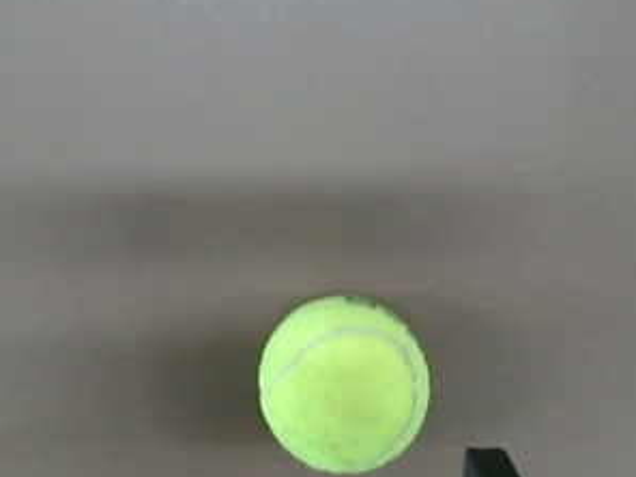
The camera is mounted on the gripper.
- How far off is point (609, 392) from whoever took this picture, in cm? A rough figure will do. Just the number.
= 37
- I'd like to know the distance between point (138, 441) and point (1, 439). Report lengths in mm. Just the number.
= 59
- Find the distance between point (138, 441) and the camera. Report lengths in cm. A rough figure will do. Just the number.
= 36
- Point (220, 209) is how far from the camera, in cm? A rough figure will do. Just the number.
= 34
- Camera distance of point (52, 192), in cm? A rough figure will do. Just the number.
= 34
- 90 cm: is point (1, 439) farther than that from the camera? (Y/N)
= N.
